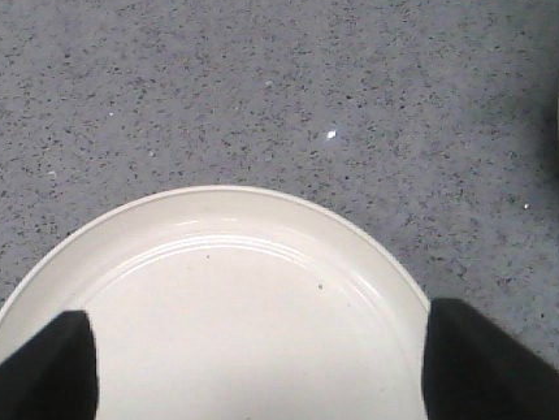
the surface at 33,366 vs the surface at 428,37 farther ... The surface at 428,37.
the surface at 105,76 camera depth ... 37.9 cm.
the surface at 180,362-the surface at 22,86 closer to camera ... The surface at 180,362.
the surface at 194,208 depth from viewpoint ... 30.8 cm.
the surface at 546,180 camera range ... 35.2 cm.
